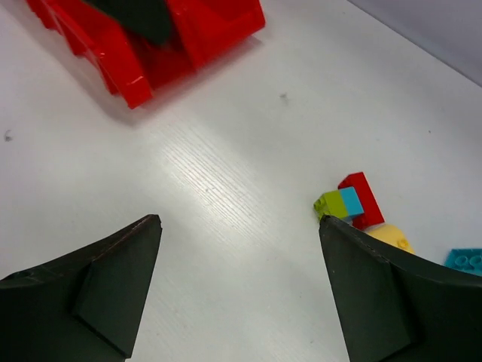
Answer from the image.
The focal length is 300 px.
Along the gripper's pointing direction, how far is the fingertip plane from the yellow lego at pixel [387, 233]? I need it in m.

0.071 metres.

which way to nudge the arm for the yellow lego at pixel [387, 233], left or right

I'm going with right.

